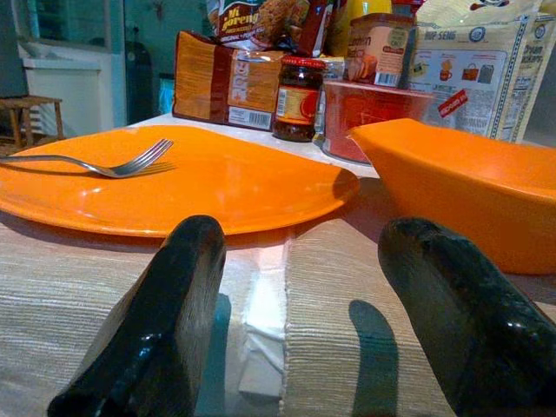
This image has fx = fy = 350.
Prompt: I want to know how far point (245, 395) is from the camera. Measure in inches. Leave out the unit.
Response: 5.5

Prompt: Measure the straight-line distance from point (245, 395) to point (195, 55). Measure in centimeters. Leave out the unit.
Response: 47.8

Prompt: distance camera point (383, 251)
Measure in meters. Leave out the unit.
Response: 0.107

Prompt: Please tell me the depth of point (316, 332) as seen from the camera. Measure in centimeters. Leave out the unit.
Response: 12.8

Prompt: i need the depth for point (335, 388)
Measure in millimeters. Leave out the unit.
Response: 134

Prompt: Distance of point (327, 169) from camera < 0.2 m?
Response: No.

